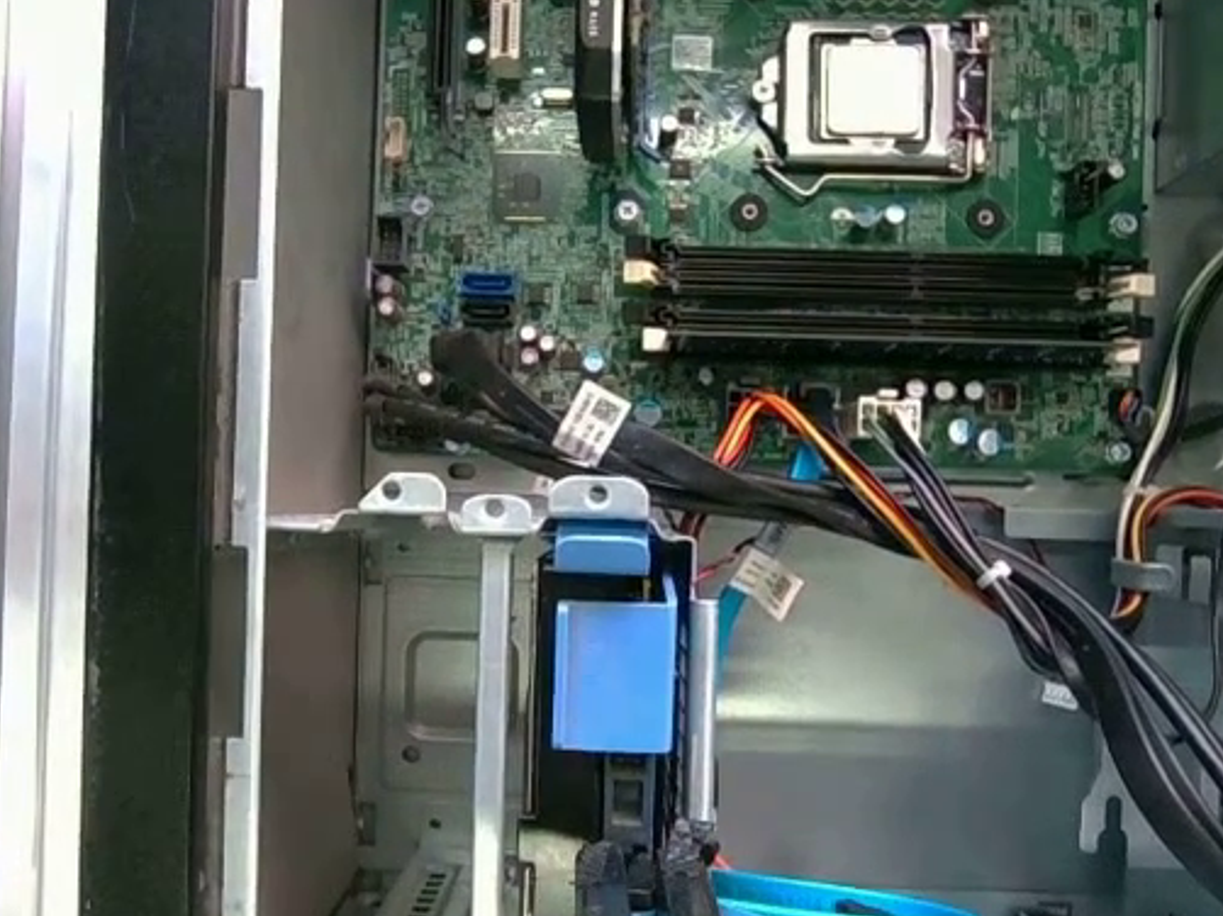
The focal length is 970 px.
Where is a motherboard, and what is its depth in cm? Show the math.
Pixel: (710, 159)
Opposite edges: (378, 194), (1143, 194)
Size in the image = 1143 - 378 = 765 px
True size ~ 24.4 cm
Distance from the camera = focal length * true size / size in the image = 970 * 24.4 / 765 = 30.9 cm
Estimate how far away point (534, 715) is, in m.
0.173
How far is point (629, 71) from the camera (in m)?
0.255
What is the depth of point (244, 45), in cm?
15.9
